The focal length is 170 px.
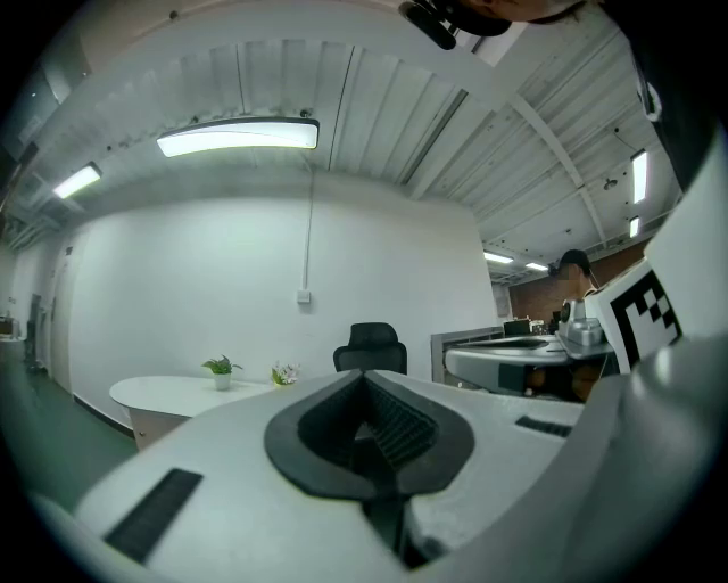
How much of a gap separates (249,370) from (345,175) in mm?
1745

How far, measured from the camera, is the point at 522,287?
3.260 m

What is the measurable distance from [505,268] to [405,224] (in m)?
3.014

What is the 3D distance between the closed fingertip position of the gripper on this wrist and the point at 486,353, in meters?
0.085

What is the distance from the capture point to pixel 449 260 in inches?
61.21

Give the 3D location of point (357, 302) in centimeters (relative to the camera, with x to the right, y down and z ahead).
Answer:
(-4.6, 9.0, 120.9)

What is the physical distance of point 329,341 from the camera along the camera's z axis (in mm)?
1093

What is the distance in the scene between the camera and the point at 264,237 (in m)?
1.096

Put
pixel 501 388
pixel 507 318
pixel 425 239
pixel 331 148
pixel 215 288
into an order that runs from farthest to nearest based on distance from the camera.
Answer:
pixel 507 318, pixel 425 239, pixel 331 148, pixel 215 288, pixel 501 388

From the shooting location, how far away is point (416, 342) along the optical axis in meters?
1.279

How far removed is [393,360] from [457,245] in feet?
4.413

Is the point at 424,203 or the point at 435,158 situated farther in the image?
the point at 424,203

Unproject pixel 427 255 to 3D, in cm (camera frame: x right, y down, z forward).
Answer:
(56.8, -30.8, 148.1)

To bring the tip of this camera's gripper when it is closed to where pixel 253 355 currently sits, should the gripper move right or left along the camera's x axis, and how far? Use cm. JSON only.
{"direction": "left", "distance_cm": 70.0}

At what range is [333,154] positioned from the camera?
1.240m

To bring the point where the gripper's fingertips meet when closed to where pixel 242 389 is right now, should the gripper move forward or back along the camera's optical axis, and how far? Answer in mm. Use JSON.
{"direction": "forward", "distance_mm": 588}

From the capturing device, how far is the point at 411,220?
1.519 meters

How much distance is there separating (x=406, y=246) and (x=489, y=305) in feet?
3.768

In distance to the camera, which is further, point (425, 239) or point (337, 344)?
point (425, 239)

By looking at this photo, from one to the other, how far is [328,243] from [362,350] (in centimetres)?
79.4

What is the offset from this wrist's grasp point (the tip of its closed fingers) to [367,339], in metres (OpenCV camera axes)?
(0.016, 0.269, 0.965)

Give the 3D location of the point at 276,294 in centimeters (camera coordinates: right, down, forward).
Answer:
(-57.1, 3.1, 105.3)

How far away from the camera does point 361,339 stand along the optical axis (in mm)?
1065

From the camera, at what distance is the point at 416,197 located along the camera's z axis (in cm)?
158.7

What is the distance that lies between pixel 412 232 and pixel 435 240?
0.257 metres

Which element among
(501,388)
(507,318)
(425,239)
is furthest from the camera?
(507,318)

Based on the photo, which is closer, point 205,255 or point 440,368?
point 205,255
